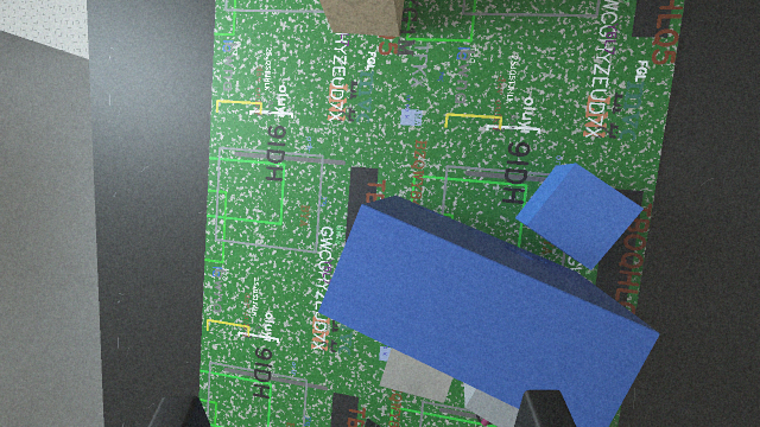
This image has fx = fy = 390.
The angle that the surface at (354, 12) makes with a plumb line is 14°.
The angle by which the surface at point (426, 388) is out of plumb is 78°.
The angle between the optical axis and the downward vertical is 11°.
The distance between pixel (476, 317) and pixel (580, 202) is 0.102 m.
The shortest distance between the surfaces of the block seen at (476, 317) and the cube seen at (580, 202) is 0.008 m.
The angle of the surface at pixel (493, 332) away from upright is 90°.
